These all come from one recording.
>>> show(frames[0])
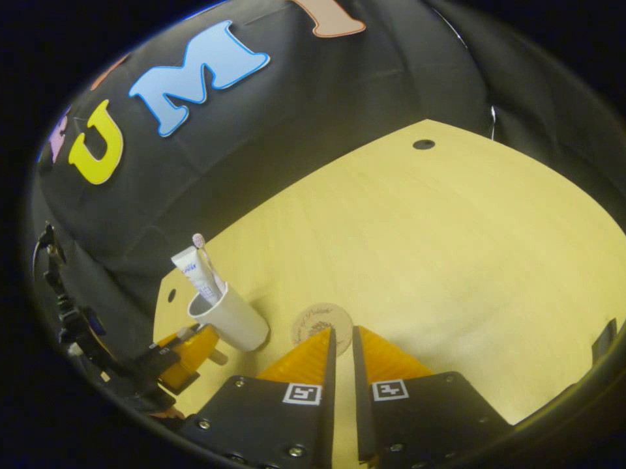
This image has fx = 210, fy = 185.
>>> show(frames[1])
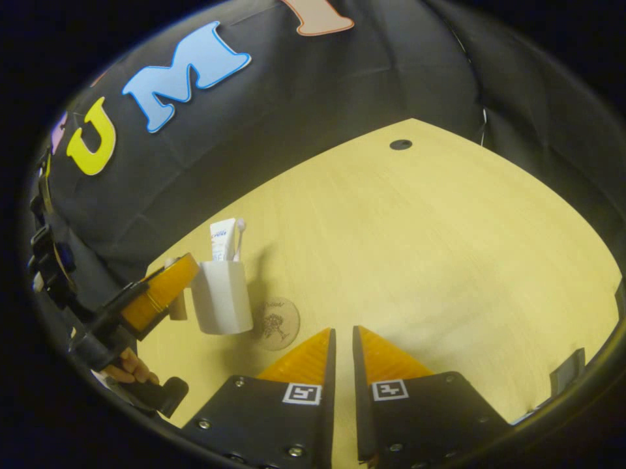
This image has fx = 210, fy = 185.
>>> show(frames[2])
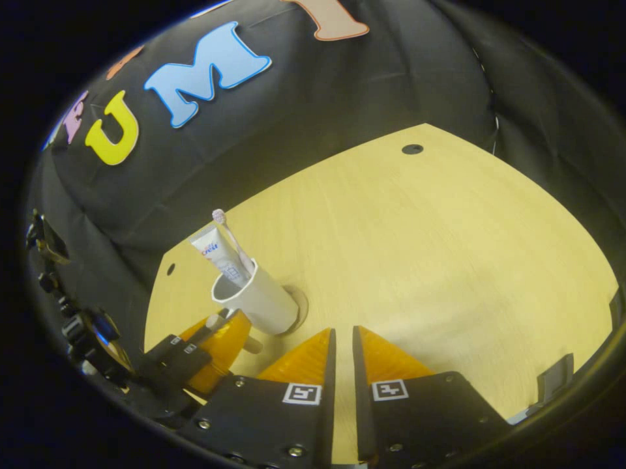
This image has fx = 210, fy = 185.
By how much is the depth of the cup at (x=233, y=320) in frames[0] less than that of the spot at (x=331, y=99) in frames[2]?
20.3 centimeters
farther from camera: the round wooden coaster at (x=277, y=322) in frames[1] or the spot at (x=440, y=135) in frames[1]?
the spot at (x=440, y=135) in frames[1]
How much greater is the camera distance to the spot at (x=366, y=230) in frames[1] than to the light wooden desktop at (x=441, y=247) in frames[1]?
8.2 centimeters
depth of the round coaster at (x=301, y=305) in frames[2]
31.2 centimeters
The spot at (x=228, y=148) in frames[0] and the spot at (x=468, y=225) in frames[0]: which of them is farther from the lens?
the spot at (x=228, y=148) in frames[0]
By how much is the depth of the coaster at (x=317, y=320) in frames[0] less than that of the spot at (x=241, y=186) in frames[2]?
34.6 centimeters
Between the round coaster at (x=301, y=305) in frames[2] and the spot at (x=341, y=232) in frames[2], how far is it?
16.6 centimeters
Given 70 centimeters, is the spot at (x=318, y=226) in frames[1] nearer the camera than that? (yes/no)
yes
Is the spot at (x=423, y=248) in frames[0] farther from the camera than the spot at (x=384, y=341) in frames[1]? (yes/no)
yes
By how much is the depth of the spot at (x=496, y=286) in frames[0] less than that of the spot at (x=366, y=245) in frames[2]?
16.3 centimeters
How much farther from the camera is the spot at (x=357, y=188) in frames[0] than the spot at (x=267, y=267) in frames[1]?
7.0 centimeters
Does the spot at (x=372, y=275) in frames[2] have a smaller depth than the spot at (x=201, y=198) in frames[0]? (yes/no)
yes
